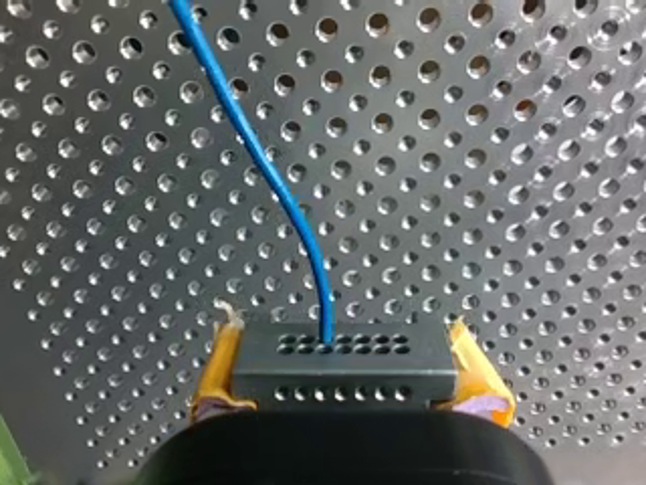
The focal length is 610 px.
which farther the connector at pixel (348, 370) or the point at (509, 354):
point at (509, 354)
Euclidean the connector at pixel (348, 370)–the point at (29, 100) (cm):
22.0
the point at (523, 104) depth from viewpoint (cm):
26.4
the point at (29, 100) vs the point at (481, 310) farther:
point at (481, 310)
the point at (400, 302) compared to the point at (196, 116), nearer:
point at (196, 116)
the point at (275, 279) distance from lens (cm):
31.4
